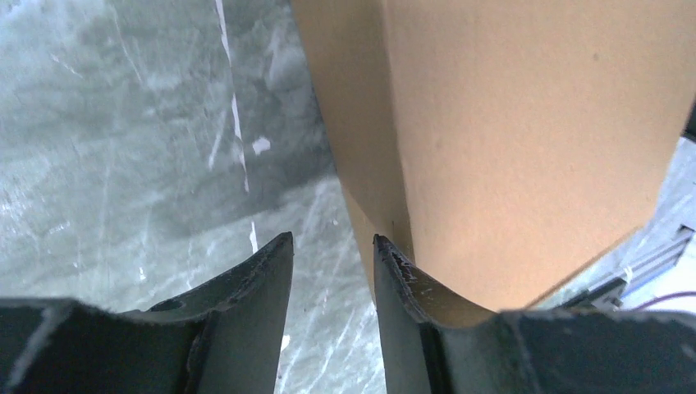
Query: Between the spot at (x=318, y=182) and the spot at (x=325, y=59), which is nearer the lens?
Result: Going with the spot at (x=325, y=59).
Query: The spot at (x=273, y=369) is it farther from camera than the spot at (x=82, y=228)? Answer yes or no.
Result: No.
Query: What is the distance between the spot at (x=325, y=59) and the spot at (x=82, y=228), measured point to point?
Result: I get 11.0 centimetres.
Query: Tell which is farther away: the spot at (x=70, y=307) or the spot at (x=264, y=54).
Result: The spot at (x=264, y=54) lies farther out.
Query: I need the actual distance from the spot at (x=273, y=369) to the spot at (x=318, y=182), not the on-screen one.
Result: The distance is about 8.7 centimetres.
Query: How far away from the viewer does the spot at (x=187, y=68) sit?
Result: Looks like 12.3 centimetres.
